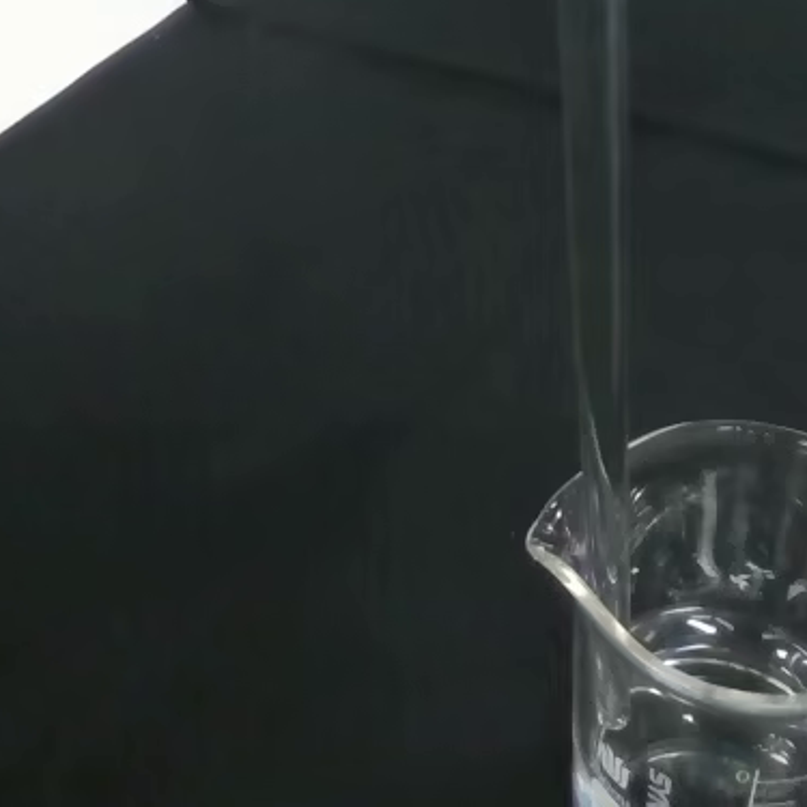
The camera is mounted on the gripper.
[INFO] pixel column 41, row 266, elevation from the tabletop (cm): 0.0
